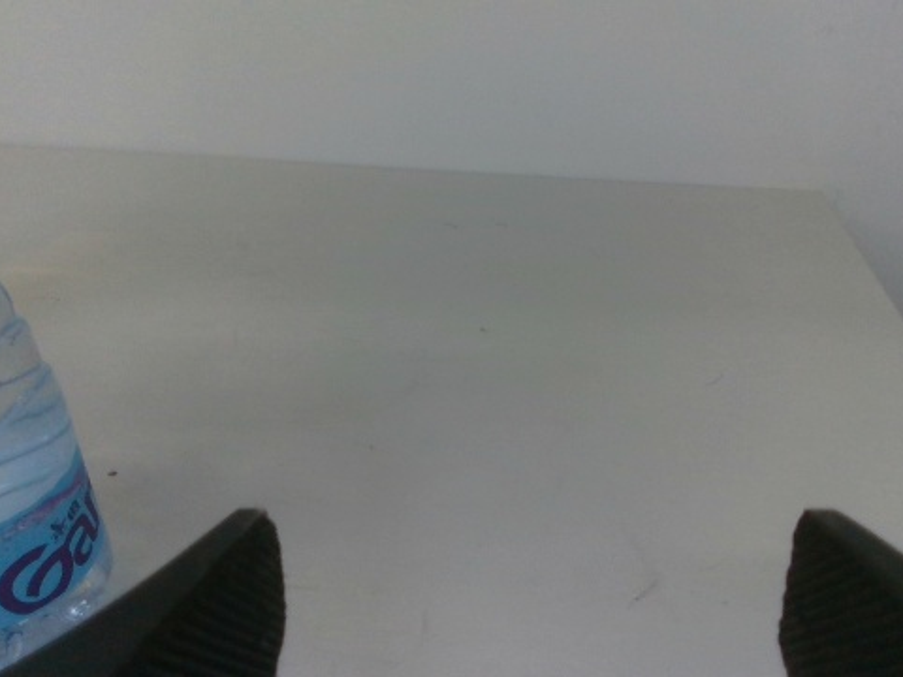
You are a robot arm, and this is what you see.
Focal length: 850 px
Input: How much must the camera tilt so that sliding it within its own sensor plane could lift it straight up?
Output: 33°
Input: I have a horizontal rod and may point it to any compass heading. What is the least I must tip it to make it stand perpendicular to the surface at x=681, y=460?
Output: 90°
